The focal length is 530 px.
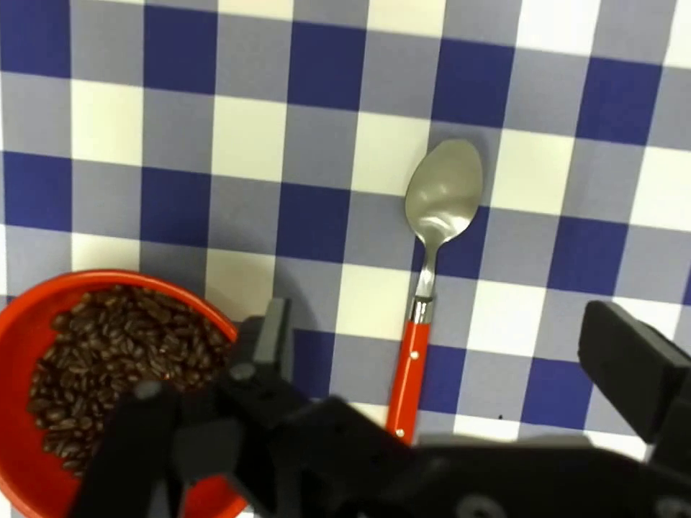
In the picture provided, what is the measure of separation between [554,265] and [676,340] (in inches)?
3.60

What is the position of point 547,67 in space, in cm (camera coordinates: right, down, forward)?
(11.3, -10.8, 29.9)

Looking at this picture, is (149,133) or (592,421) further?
(592,421)

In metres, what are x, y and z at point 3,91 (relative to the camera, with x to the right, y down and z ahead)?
(-0.200, -0.098, 0.303)

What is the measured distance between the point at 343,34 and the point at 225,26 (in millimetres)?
66

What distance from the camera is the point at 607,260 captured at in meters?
0.321

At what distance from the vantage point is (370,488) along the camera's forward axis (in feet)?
0.259

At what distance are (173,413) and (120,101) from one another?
25.7 cm

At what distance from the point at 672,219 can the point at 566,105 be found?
9.3 centimetres

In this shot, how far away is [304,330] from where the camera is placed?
1.080ft

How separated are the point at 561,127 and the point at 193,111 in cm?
21.2

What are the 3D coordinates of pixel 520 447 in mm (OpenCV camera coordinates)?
(32, 35, 99)

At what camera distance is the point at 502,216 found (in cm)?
31.6

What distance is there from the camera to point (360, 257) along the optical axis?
321mm

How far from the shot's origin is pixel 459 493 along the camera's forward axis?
0.245 feet

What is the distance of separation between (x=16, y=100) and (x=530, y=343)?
0.341 meters

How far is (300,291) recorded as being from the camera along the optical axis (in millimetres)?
325

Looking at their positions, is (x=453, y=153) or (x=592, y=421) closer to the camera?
(x=453, y=153)

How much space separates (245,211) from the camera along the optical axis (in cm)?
31.6

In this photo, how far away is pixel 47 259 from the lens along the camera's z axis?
324 mm
